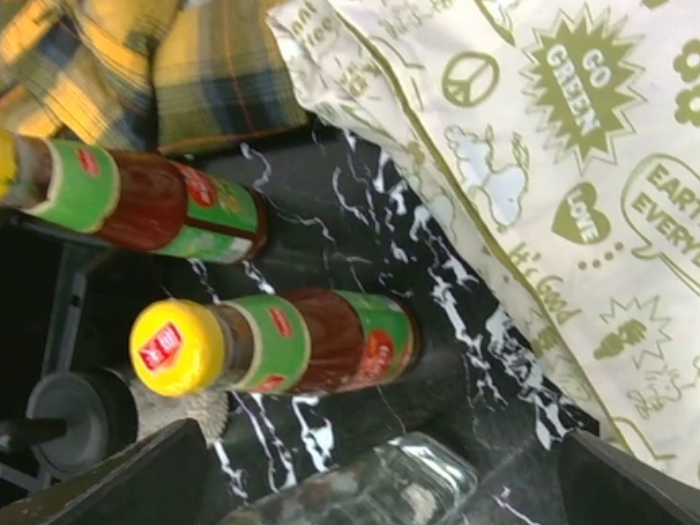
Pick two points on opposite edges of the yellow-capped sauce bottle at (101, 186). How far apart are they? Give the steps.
Real span ≈ 4.0 cm
Opposite edges: (92, 235), (108, 152)
Span in the image = √((108 − 92)² + (235 − 152)²) = 85 px
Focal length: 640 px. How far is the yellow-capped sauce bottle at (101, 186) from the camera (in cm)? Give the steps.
Distance = focal length × real span / span in the image = 640 × 4.0 / 85 = 30.1 cm
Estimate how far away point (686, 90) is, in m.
0.272
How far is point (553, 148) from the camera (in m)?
0.306
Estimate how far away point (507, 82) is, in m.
0.325
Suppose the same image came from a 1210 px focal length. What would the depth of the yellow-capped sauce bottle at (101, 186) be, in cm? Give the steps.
Distance = focal length × real span / span in the image = 1210 × 4.0 / 85 = 56.9 cm
